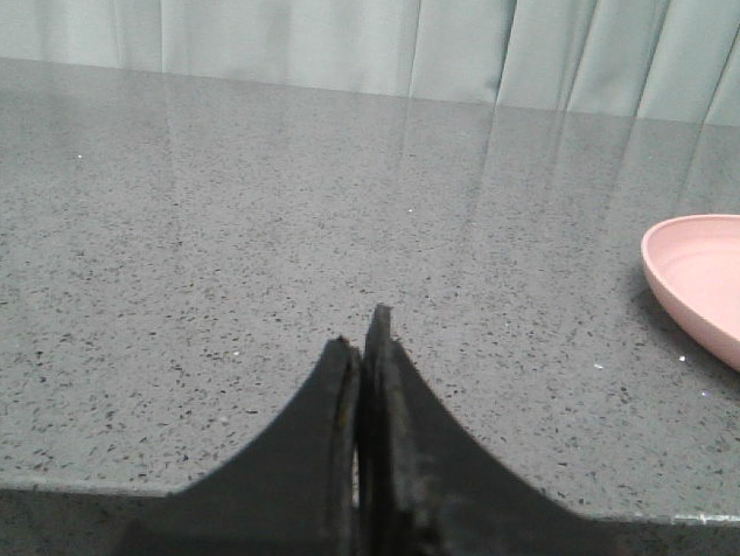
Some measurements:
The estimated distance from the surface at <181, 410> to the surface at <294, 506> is 16 cm.
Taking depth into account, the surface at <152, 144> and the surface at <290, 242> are 21 cm apart.
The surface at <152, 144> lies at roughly 47 cm from the camera.
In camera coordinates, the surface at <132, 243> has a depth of 32 cm.
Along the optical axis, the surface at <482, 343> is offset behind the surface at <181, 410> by 5 cm.
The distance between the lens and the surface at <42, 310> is 26 cm.
